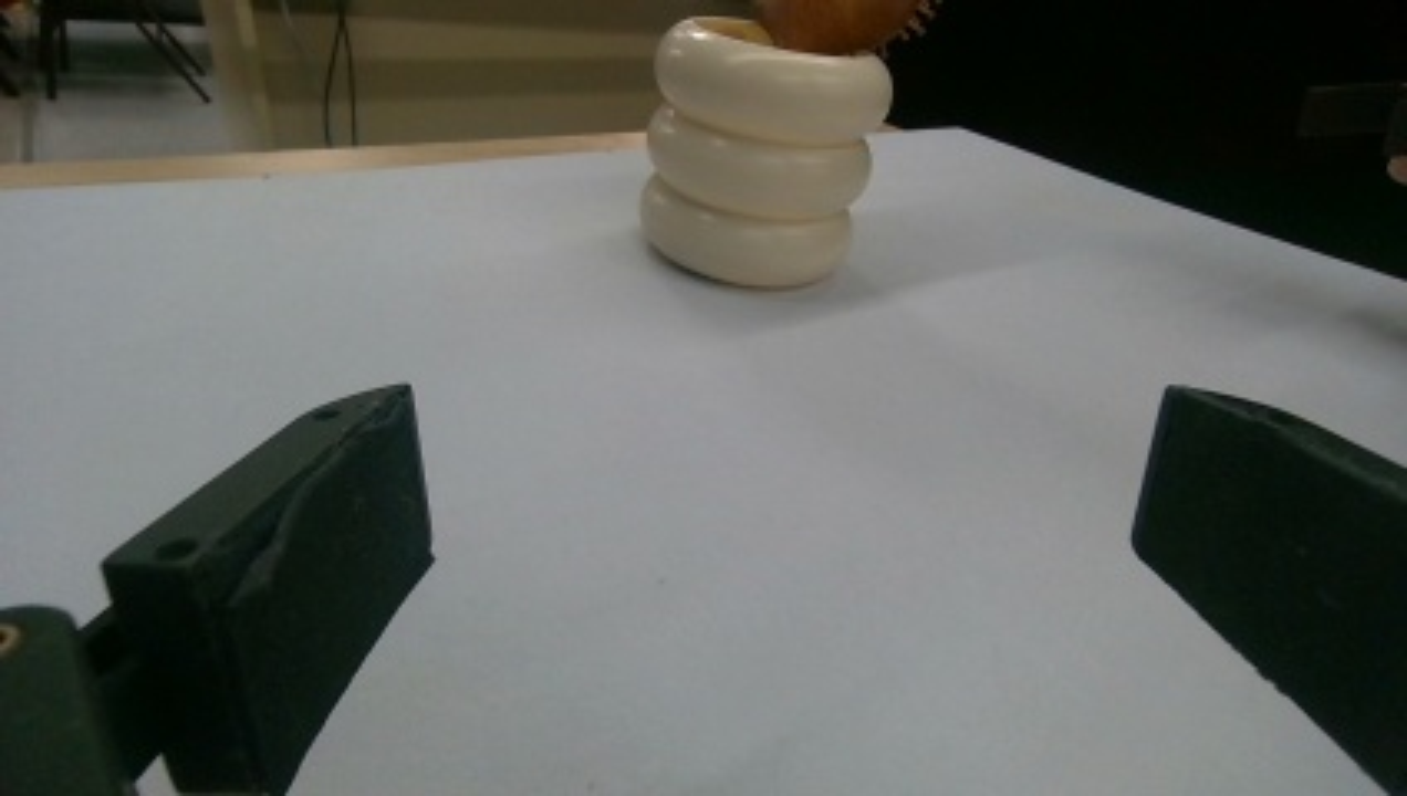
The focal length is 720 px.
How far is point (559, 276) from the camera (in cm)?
31.2
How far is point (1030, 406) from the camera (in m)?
0.280
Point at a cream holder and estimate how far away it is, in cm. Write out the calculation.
Location: (764, 121)
Edges: (717, 275), (780, 52)
Size in pixels = sqrt((780 - 717)^2 + (275 - 52)^2) = 232 px
Actual size: about 9.3 cm
Distance from the camera = focal length * actual size / size in pixels = 720 * 9.3 / 232 = 28.9 cm
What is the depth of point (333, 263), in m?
0.291
